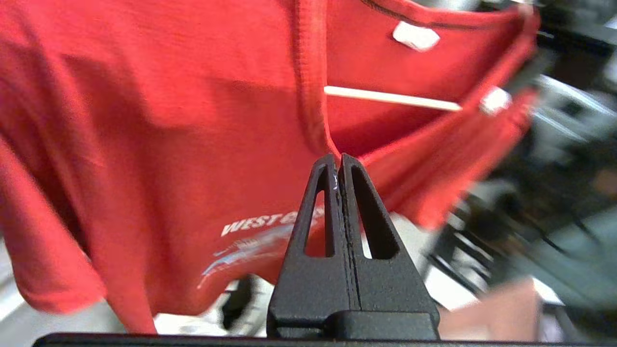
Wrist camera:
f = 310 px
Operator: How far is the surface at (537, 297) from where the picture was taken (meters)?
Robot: Approximately 0.270 meters.
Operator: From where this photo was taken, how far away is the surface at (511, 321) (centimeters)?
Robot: Approximately 27.1 centimeters.
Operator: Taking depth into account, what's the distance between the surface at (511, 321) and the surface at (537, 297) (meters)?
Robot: Approximately 0.030 meters.
